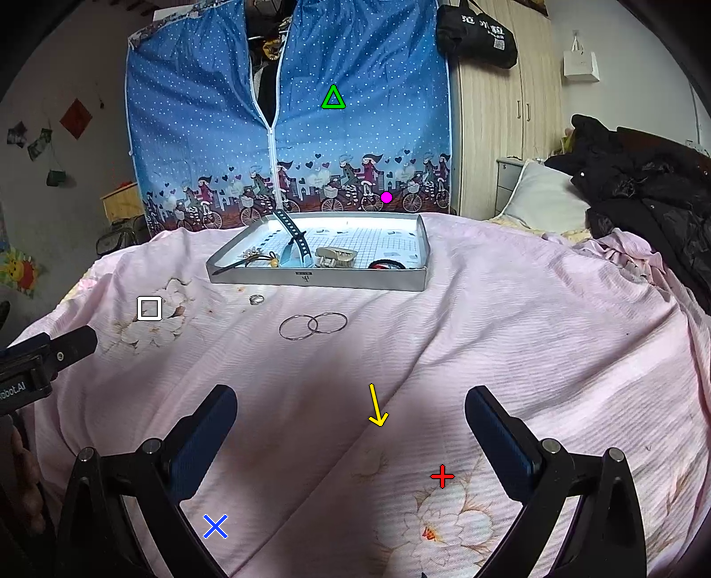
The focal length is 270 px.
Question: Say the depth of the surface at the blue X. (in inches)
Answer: Around 4.6 inches.

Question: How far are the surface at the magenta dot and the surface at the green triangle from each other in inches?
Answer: Close to 19.8 inches.

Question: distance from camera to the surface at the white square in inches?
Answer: That's 13.3 inches.

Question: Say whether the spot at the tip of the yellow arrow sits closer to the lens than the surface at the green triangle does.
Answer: Yes

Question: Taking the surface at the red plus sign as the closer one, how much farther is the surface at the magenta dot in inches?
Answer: The surface at the magenta dot is 37.6 inches farther back.

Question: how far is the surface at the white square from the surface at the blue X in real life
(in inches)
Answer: Just about 13.5 inches.

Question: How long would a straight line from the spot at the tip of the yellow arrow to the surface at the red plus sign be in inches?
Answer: They're about 2.4 inches apart.

